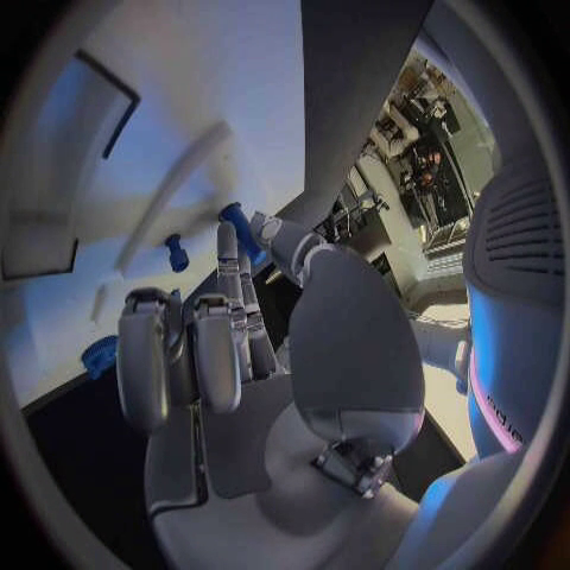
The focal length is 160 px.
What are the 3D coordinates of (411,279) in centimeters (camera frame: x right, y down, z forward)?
(264.4, -6.9, 258.2)

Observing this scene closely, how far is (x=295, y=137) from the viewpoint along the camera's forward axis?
106 millimetres

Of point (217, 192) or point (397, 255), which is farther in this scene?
point (397, 255)

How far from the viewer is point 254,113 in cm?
6.9

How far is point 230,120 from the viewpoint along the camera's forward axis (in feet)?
0.211

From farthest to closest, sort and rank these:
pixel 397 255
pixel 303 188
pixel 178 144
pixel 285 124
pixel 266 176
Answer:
pixel 397 255 → pixel 303 188 → pixel 266 176 → pixel 285 124 → pixel 178 144

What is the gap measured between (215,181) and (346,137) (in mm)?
158

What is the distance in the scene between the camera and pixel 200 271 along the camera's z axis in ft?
0.654

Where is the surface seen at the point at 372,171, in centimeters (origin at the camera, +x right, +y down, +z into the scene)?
(169.4, -165.9, 238.2)

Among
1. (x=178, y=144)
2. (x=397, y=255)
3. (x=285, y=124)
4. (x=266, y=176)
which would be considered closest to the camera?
(x=178, y=144)

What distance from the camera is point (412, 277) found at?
256.5cm

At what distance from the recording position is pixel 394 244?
2.548 meters

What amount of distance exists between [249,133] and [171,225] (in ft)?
0.225

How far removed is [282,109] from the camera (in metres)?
0.077

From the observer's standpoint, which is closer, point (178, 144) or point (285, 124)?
point (178, 144)

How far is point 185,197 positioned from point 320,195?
0.270 metres

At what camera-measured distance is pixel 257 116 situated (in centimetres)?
7.2

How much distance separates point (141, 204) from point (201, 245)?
8.0cm

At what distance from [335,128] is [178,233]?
16.1 centimetres

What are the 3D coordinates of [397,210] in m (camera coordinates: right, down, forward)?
(2.186, -1.096, 2.399)

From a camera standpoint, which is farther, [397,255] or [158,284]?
[397,255]

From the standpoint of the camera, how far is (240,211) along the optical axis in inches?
4.81

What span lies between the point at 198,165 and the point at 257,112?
0.040 metres
